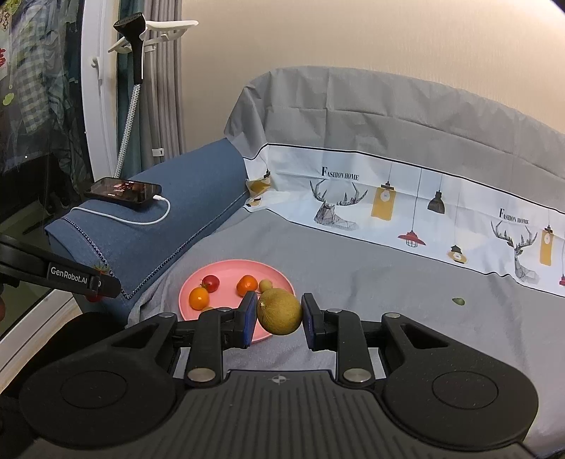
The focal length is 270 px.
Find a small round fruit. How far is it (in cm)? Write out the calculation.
Location: (248, 282)
Edges: (236, 289), (255, 279)
Span in pixels = sqrt((255 - 236)**2 + (289 - 279)**2) = 21 px
Physical span ~ 3.8 cm
Distance from the camera = focal length * physical span / span in pixels = 270 * 3.8 / 21 = 48.9 cm
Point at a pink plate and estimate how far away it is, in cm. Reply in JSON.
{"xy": [228, 271], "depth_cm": 51.0}
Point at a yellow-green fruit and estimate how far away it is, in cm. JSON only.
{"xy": [279, 311], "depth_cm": 12.5}
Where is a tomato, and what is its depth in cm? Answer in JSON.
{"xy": [210, 282], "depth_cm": 45.9}
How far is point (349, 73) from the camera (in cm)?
68.1
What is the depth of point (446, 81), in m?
0.637
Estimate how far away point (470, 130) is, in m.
0.606
